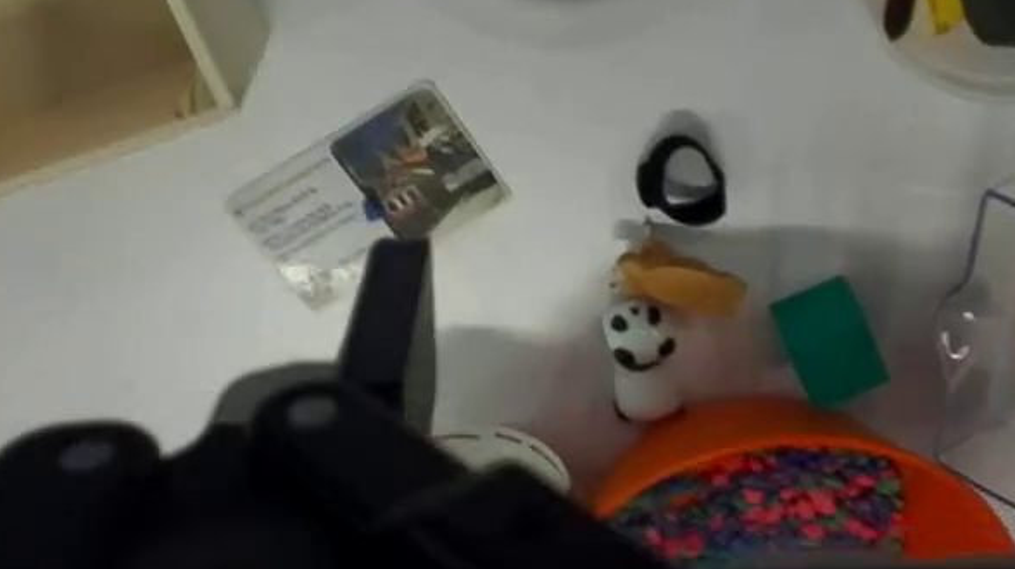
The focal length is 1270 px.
Cutting the photo along a vertical line between the tan toy and the card at pixel (378, 188), which half, left or right, would the tan toy end up in? Answer: right
If the frame were rotated by one half-turn, where would the card at pixel (378, 188) sit relative to the tan toy, right or left? Answer: right
If I pad the canvas so the green block at pixel (831, 342) ends up centred, which side needs the extra padding, right or left? Answer: right
